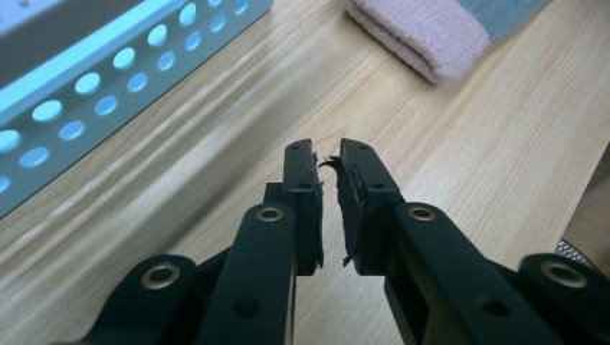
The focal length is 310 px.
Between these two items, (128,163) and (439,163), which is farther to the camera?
(439,163)

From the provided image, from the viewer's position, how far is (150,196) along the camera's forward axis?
0.438ft

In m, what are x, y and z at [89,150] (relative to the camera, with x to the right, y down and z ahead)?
(-0.092, -0.010, 0.133)

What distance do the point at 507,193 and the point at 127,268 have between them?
188mm

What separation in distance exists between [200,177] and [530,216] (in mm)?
171

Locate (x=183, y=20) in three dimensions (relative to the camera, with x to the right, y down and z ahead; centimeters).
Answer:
(-4.7, -5.9, 12.0)

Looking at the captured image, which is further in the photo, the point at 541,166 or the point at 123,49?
the point at 541,166

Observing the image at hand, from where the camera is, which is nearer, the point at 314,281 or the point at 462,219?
the point at 314,281

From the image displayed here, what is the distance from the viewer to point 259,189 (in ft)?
0.470

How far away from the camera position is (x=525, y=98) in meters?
0.191

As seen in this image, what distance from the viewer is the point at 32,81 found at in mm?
87

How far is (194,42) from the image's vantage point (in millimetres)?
137

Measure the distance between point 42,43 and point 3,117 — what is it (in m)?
0.034

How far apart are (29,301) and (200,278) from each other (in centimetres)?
9.6

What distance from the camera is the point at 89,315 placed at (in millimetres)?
117

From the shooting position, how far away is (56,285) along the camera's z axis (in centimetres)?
11.7

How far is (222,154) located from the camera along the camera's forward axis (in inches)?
5.71

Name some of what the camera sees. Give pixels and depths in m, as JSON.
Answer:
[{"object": "light blue perforated basket", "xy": [87, 79], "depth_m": 0.103}]
